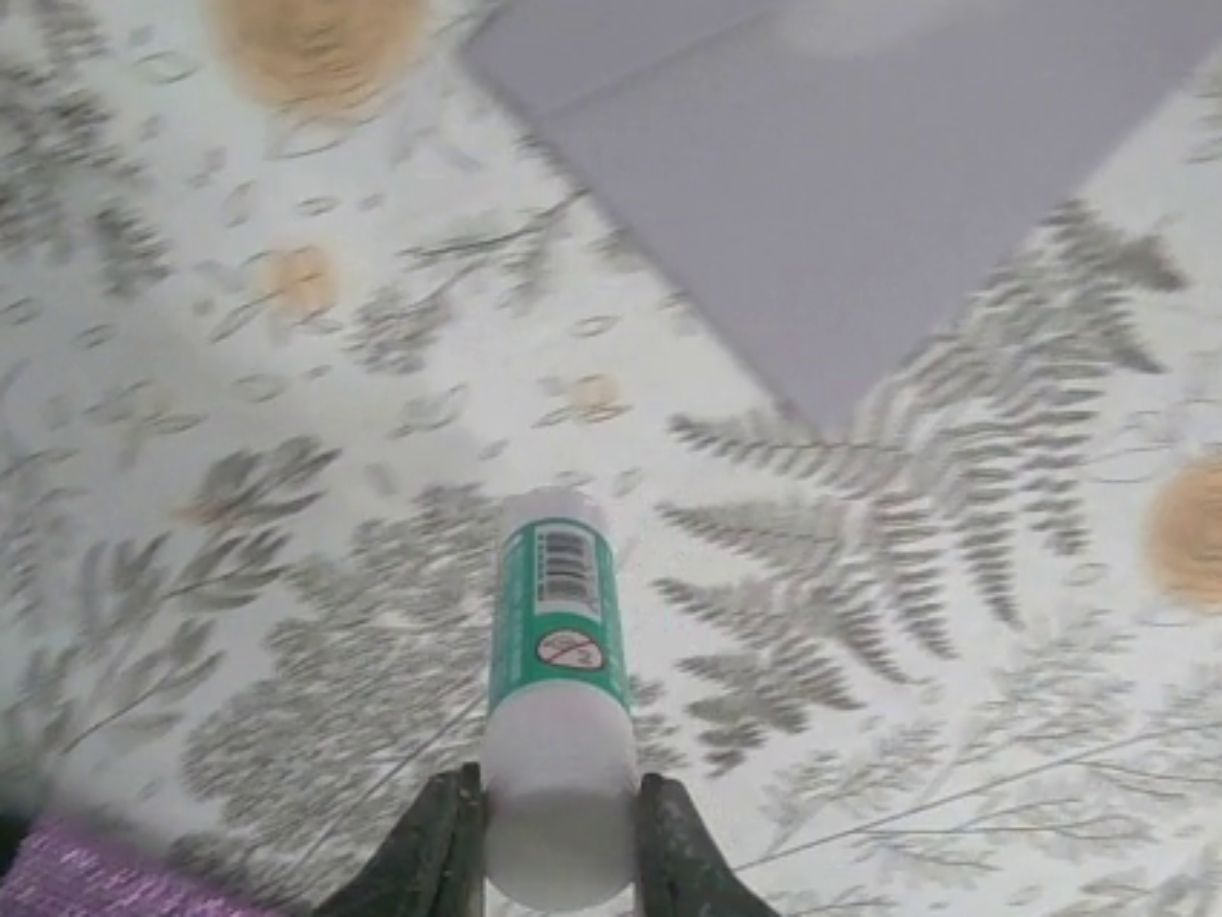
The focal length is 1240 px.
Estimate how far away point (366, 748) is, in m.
0.291
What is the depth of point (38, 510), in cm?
26.3
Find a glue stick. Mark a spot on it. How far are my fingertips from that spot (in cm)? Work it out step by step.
Where the fingertips would meet: at (559, 801), depth ≈ 14.9 cm
Glue stick: at (559, 754), depth ≈ 14.3 cm
Ahead = object depth - fingertip depth = 14.3 - 14.9 = -0.6 cm
Right of the fingertips ≈ 0.0 cm
Down from the fingertips ≈ -0.6 cm
Total distance = sqrt(ahead^2 + right^2 + down^2) = sqrt((-0.6)^2 + 0.0^2 + (-0.6)^2) = 0.8 cm
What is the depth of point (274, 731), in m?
0.287
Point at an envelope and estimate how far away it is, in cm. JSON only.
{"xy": [829, 107], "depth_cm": 25.3}
